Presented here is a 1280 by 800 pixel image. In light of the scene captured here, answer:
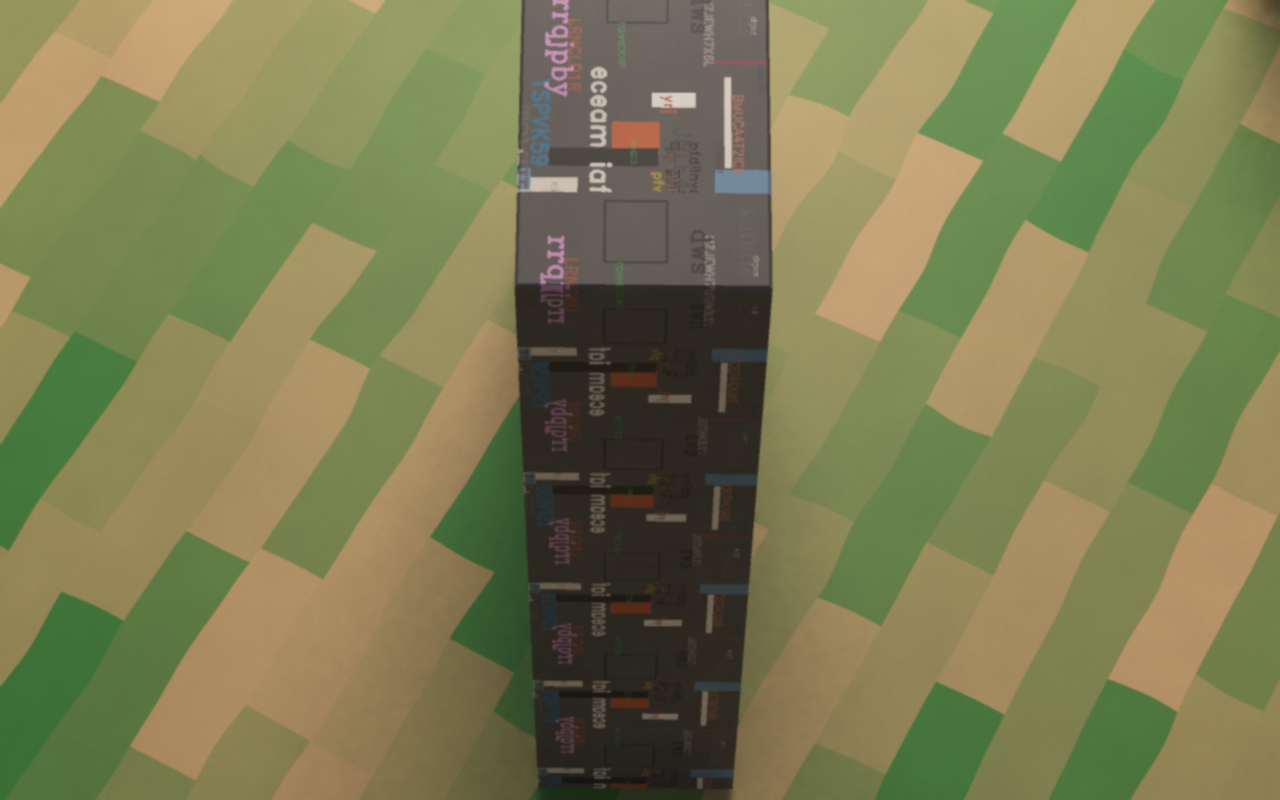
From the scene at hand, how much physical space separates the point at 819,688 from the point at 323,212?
21.9 cm

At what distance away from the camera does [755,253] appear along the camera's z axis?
78.2 centimetres

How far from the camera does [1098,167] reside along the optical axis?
1131mm

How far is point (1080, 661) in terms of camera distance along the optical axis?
3.454ft

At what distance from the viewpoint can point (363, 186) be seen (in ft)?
3.694

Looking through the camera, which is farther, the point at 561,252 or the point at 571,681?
the point at 571,681

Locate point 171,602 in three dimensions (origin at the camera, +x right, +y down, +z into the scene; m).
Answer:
(-0.137, 0.059, 1.059)

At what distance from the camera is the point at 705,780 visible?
1027 millimetres

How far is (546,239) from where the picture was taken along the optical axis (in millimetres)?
783

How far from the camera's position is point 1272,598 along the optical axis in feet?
3.486

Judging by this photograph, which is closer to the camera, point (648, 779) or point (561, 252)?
point (561, 252)

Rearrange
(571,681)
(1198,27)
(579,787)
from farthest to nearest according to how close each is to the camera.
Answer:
(1198,27)
(579,787)
(571,681)

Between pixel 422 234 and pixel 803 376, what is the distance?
126mm

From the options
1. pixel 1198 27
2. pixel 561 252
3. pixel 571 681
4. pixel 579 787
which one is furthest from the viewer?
pixel 1198 27

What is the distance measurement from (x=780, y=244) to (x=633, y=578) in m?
0.234

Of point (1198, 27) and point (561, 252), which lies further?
point (1198, 27)

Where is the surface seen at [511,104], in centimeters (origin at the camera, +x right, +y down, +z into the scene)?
(-4.0, -9.3, 114.0)

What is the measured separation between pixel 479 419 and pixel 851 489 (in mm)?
113

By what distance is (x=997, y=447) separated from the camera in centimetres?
108.5

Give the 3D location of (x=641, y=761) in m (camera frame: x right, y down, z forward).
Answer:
(0.000, 0.101, 1.015)

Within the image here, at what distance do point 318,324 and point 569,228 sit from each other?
1.082 ft

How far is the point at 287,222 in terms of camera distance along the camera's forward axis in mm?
1120

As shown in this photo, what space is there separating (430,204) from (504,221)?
0.078ft
